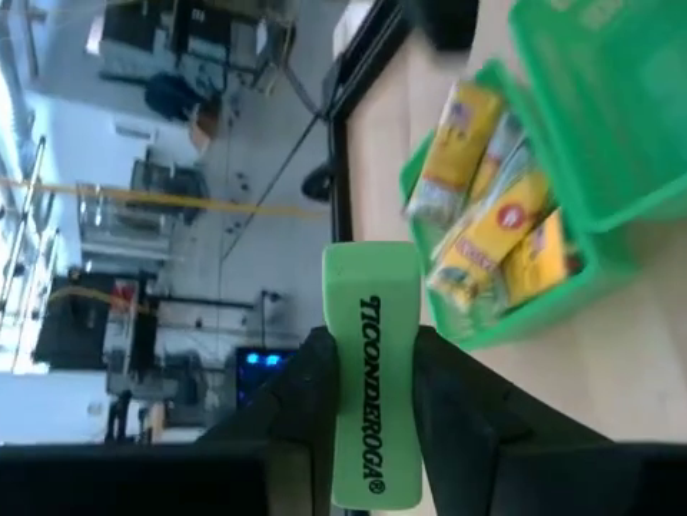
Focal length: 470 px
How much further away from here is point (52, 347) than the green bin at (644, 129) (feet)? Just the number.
8.4

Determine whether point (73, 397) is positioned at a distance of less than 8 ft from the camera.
No

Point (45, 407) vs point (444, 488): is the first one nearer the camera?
No

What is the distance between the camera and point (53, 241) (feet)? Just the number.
13.8

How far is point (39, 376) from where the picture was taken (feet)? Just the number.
12.5

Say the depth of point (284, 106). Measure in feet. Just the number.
13.5

